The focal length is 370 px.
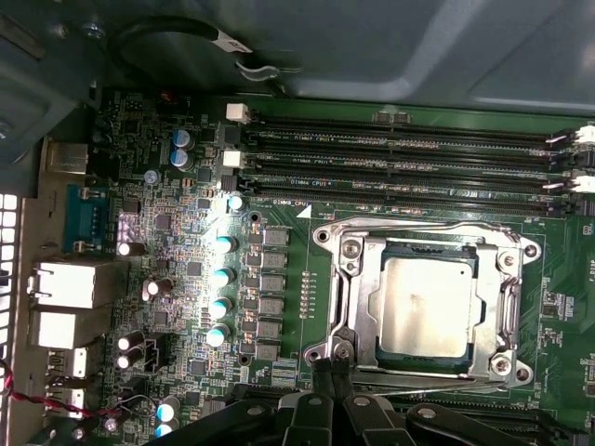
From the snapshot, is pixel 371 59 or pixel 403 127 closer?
pixel 371 59

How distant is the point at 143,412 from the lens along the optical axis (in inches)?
6.81

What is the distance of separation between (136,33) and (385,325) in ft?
0.475

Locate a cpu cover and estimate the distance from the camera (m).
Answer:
(346, 280), 0.164 m

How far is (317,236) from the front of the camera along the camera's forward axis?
17.0 cm

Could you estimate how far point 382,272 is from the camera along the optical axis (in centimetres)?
16.2

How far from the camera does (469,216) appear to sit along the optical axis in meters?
0.166

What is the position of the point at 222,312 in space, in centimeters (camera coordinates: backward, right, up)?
(-16.3, -3.2, -3.7)

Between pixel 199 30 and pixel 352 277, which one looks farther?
pixel 352 277

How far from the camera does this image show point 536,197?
164 millimetres

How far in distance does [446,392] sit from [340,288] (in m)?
0.068

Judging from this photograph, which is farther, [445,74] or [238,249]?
[238,249]

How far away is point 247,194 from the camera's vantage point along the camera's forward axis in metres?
0.167

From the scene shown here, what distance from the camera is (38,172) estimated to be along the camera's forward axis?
0.145 metres

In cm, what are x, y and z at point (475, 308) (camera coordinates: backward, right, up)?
(-16.1, 7.9, -3.4)

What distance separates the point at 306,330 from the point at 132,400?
82 millimetres

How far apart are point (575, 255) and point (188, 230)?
0.178m

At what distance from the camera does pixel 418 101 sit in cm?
16.6
